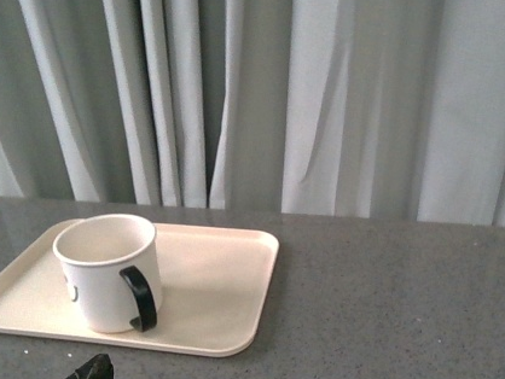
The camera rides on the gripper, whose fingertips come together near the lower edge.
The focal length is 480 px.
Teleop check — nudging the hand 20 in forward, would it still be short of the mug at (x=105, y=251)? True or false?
False.
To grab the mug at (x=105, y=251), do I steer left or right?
Left.
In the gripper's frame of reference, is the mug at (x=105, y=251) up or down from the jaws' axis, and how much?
6.8 in down.
